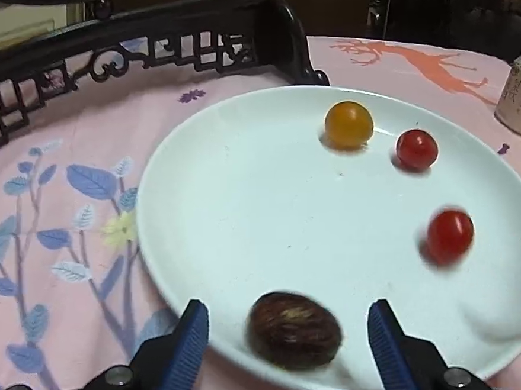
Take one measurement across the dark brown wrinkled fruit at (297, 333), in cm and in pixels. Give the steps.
Real size ≈ 4.0 cm
Opposite edges: (249, 313), (338, 351)
Size in the image = √((338 - 249)² + (351 - 313)²) = 97 px
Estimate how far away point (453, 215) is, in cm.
18.9
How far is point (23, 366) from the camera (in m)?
0.14
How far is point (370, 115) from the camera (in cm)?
27.3
